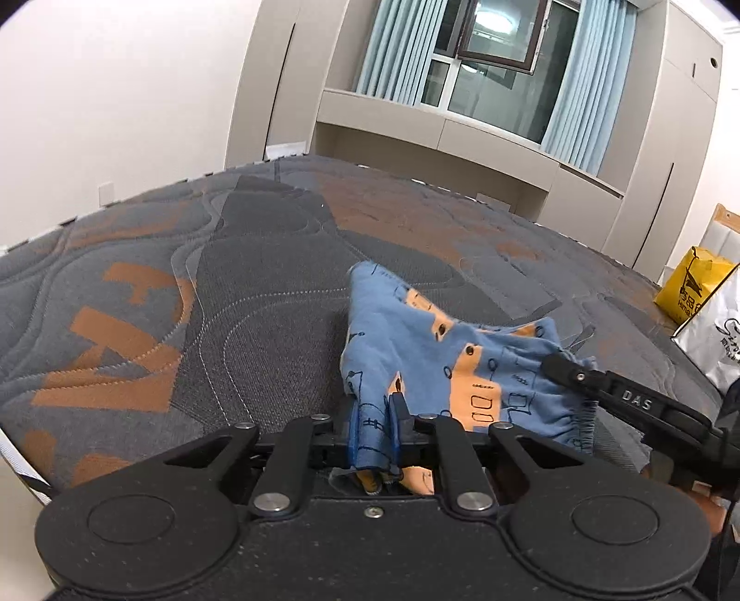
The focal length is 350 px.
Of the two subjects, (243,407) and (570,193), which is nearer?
(243,407)

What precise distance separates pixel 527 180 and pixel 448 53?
1.22 m

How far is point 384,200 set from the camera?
87.4 cm

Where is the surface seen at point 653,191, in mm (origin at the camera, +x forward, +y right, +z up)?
(1496, 1702, 785)

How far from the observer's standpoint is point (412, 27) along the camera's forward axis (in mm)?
1660

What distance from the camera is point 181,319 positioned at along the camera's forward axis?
28.6cm

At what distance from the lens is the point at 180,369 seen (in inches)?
9.28

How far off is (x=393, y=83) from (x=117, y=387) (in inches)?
92.30

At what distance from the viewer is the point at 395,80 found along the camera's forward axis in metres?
1.88

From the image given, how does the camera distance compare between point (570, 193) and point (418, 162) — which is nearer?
point (570, 193)

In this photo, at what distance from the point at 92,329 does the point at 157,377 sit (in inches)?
3.54

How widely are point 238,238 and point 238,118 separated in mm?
1809

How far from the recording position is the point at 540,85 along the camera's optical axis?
2.04 meters

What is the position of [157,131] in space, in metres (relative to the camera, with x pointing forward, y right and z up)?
(1.234, -1.045, 0.904)

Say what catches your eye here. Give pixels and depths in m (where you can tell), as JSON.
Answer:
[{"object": "silver bag", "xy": [715, 333]}, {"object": "mattress", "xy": [185, 287], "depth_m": 0.330}, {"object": "yellow bag", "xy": [692, 285]}]

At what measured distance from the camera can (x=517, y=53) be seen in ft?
5.98

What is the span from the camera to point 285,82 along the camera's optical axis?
1598 millimetres

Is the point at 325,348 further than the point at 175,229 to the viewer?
No
